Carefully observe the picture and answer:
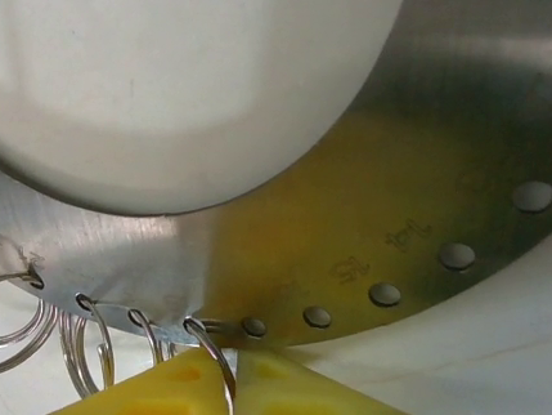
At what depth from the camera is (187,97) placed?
67 mm

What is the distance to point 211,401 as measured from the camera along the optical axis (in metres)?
0.071

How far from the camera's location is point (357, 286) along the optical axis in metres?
0.073

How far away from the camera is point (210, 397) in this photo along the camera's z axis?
71 mm

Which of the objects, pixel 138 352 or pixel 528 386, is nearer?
pixel 528 386

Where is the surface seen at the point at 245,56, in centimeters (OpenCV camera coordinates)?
(-0.4, -1.9, 6.2)

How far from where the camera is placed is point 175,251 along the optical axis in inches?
3.14

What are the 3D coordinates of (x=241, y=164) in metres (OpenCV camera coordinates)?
(-0.005, -0.006, 0.071)

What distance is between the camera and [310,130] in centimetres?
6.5

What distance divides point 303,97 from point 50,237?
0.053 m

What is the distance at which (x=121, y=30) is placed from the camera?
2.56 inches

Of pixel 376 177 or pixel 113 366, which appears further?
pixel 113 366

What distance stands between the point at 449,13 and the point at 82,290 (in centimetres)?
7.6

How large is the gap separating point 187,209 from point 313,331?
0.090 ft

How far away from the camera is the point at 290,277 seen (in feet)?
0.248

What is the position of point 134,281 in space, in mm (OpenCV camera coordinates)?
(-25, 13, 87)

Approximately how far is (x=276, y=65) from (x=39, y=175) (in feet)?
0.155

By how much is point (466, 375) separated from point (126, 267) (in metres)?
0.056

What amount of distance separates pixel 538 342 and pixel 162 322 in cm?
5.9

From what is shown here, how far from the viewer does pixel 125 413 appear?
2.70 inches
